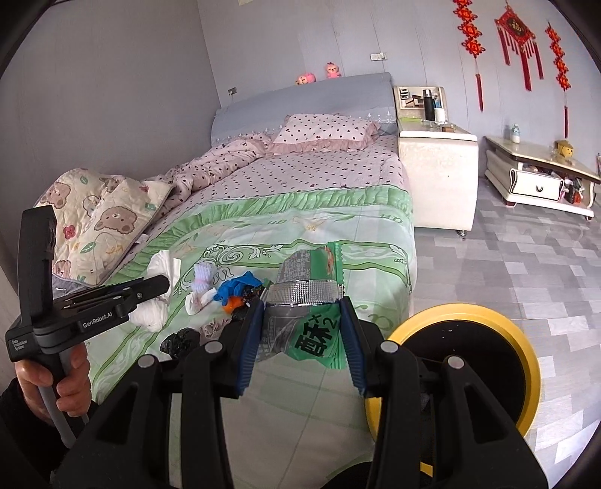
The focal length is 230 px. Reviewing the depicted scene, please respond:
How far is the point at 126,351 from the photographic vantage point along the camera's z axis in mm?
376

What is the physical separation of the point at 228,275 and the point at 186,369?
1.728 ft

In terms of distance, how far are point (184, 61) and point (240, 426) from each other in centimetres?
306.2

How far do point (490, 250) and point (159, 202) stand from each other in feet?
6.25

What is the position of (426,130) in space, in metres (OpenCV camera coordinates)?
(0.674, -0.614, 1.011)

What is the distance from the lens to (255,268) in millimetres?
560

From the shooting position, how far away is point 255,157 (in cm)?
180.3

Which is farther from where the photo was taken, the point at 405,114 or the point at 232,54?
the point at 232,54

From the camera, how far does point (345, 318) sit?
10.1 centimetres

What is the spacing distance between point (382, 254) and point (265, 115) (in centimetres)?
209.8

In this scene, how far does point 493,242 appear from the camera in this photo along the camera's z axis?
3.434 feet

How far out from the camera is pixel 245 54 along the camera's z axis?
194.2cm

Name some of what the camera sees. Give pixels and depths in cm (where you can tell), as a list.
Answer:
- snack wrapper (304, 316): 11.0 cm
- round bin (470, 361)

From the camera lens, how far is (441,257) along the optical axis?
1.07m

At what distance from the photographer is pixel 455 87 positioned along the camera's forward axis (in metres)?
1.42

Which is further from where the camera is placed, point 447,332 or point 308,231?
point 308,231

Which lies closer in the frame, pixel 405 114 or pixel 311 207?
pixel 311 207

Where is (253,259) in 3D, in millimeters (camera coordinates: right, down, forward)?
(-127, 40, 599)
